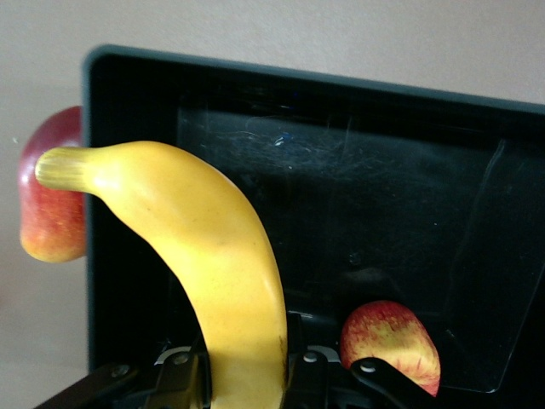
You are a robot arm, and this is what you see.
Q: How much farther from the viewer is point <398, 140> than the banana at <214, 256>? Measure in millimeters.
A: 127 millimeters.
Q: The banana at <214, 256> and point <501, 146>: distance? Measure in millimeters.
A: 233 millimeters.
Q: At what distance from the camera does point <254, 59> appear? Measure in millimeters.
A: 235 millimeters.
Q: How far into the scene is point <501, 146>, counting from the camera? Measure in millimeters.
A: 239 millimeters.
Q: Figure out whether point <52, 156> or point <319, 193> is nearer the camera.
A: Point <52, 156>.
Q: Distance of point <402, 83> from the lens? Measure in millimeters.
A: 234 millimeters.
